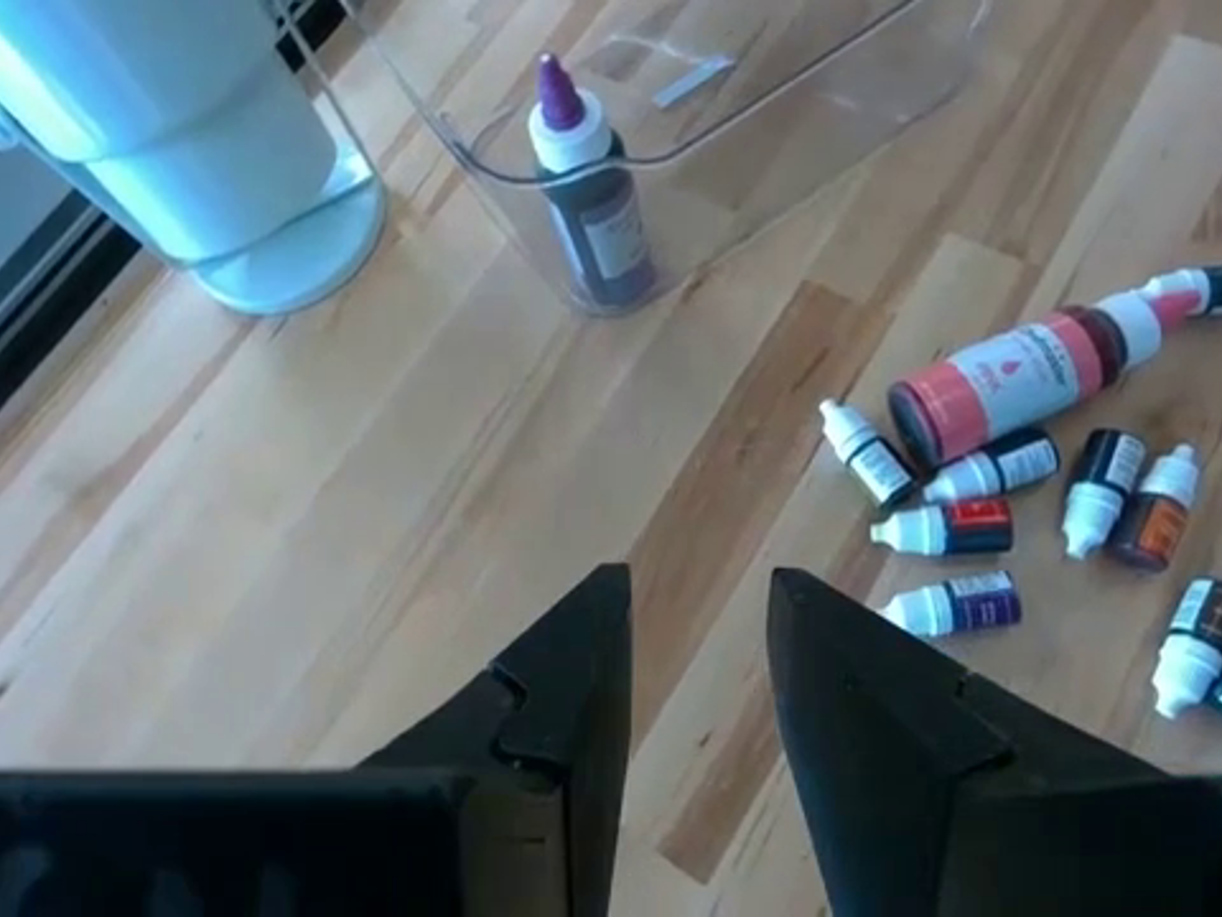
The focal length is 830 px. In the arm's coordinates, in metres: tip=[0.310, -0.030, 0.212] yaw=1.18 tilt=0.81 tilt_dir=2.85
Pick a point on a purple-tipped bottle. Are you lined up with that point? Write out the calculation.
Purple-tipped bottle: pixel (584, 189)
Spot straight below the gripper: (729, 773)
Gap right in the image: about -0.044 m
Gap up in the image: about 0.196 m
Image right, in the arm's axes = (cos(yaw), sin(yaw)) = (cos(1.18), sin(1.18)) = (0.381, 0.925)
Image up, in the arm's axes = (-sin(yaw), cos(yaw)) = (-0.925, 0.381)
Move = gap right * image right + gap up * image up = -0.044 * (0.381, 0.925) + 0.196 * (-0.925, 0.381) = (-0.198, 0.034) m
Goal = tip + move = (0.310, -0.030) + (-0.198, 0.034) = (0.112, 0.004) m
Distance to move = sqrt((-0.198)^2 + 0.034^2) = 0.201 m
Lined up (within 0.02 m)? 0.201 >= 0.02, so no
